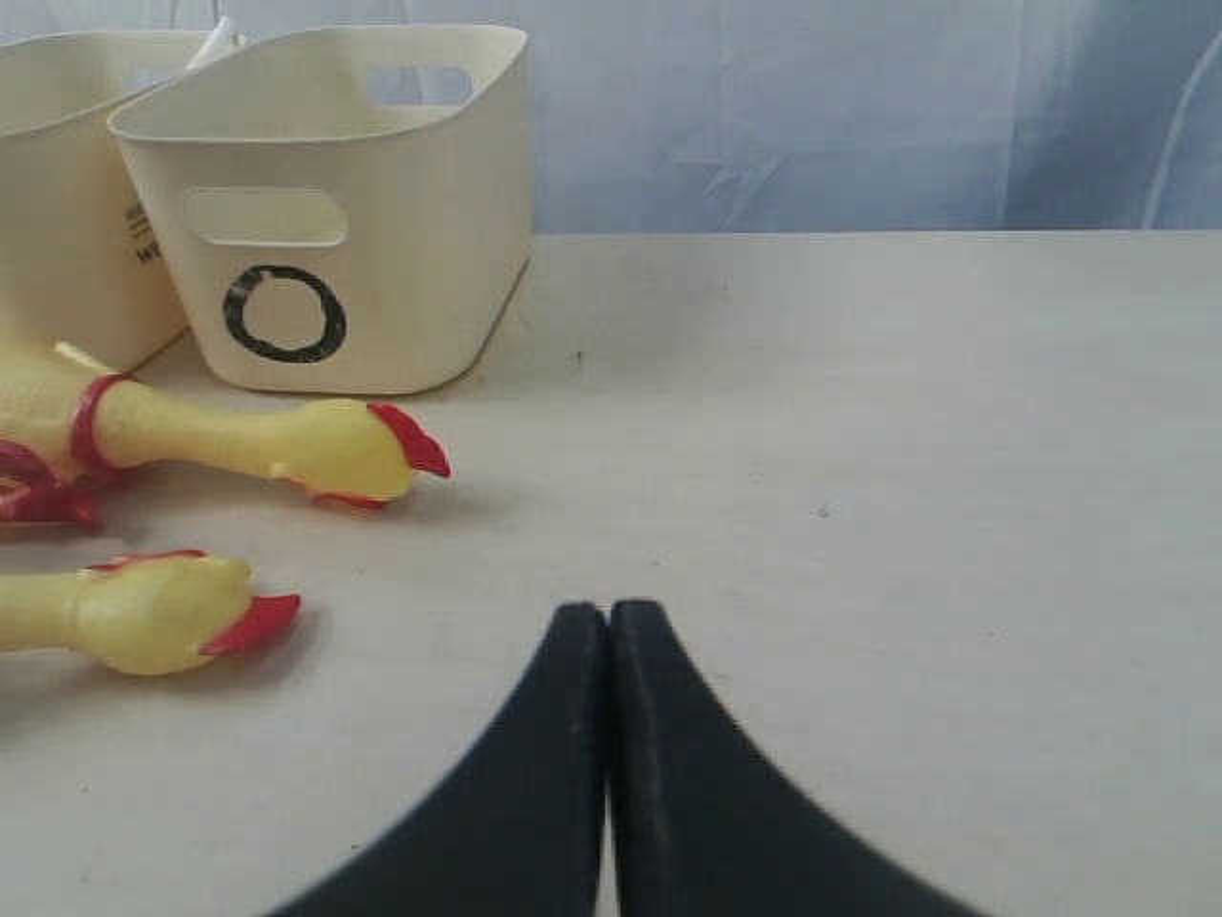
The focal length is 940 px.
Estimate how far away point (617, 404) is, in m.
0.496
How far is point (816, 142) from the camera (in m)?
0.761
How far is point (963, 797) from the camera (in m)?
0.297
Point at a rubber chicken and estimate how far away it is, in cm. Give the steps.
Location: (142, 612)
Endpoints: (144, 557), (154, 675)
Apparent size = sqrt((154 - 144)^2 + (675 - 557)^2) = 118 px
Real size: about 4.2 cm
Distance = focal length * real size / apparent size = 940 * 4.2 / 118 = 33.5 cm
